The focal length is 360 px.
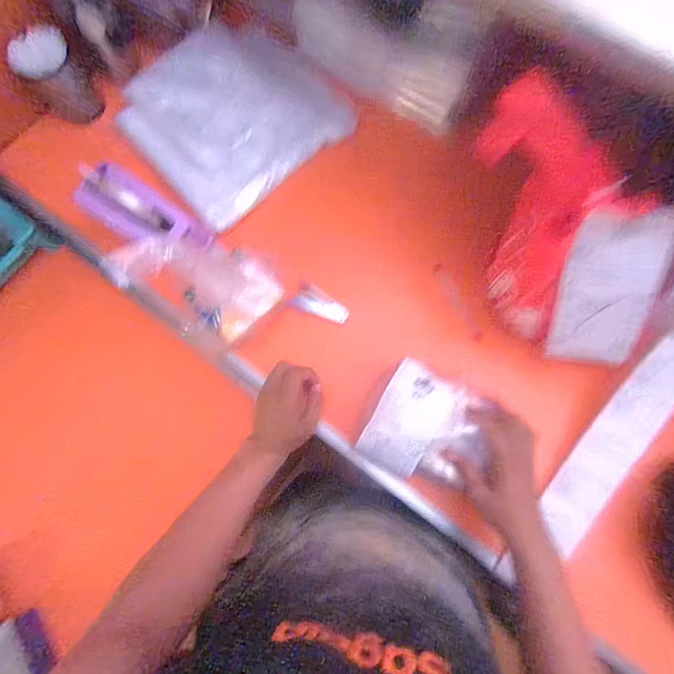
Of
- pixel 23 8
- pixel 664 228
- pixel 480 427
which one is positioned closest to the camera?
pixel 664 228

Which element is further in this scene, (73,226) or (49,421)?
(49,421)

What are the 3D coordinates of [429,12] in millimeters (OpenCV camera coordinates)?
(134, -470, 515)

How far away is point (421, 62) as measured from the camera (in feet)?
1.801

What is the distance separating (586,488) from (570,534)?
6.3cm

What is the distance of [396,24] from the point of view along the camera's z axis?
54.3 centimetres

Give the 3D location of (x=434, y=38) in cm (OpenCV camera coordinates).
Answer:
(14.5, -44.5, 53.1)

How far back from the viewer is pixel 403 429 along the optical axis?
439 mm

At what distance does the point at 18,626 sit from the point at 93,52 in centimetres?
91.0

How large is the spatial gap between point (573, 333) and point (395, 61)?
0.489 meters

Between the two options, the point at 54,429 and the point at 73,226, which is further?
the point at 54,429

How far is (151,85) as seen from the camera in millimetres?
606

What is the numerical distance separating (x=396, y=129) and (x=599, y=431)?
0.559m

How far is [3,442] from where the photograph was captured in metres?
0.923

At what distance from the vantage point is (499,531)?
15.89 inches

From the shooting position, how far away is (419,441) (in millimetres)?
440

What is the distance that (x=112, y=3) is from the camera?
0.561 meters

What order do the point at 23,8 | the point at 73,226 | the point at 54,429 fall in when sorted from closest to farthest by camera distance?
the point at 23,8, the point at 73,226, the point at 54,429

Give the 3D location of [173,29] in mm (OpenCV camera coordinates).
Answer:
(-281, -527, 612)

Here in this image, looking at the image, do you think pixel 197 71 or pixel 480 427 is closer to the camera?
pixel 480 427

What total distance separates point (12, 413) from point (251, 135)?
0.927 metres

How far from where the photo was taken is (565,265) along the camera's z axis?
0.372 meters

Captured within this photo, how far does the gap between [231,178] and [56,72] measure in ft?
1.069
